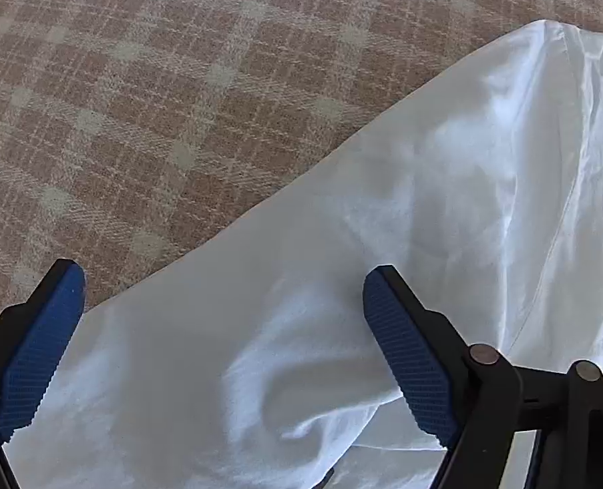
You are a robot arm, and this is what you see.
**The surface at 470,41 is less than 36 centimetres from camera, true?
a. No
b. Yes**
b

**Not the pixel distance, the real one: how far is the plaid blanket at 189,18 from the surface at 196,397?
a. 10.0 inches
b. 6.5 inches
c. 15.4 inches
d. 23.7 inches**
b

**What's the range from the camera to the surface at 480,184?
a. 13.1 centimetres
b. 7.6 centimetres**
a

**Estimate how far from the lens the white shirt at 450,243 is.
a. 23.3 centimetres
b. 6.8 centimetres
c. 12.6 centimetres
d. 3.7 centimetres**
c

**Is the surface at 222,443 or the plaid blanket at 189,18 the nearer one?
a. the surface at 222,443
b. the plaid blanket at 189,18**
a

